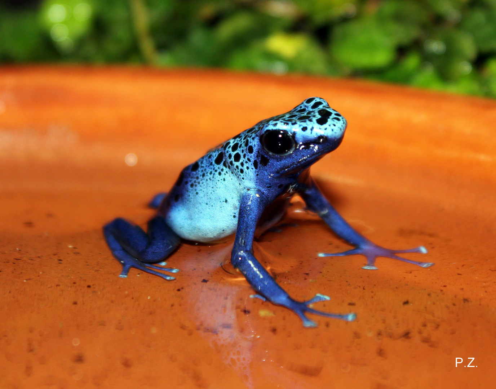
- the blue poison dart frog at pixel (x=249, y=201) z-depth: 10.4 centimetres
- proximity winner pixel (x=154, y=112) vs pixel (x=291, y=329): pixel (x=291, y=329)
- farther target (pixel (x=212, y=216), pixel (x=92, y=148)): pixel (x=92, y=148)
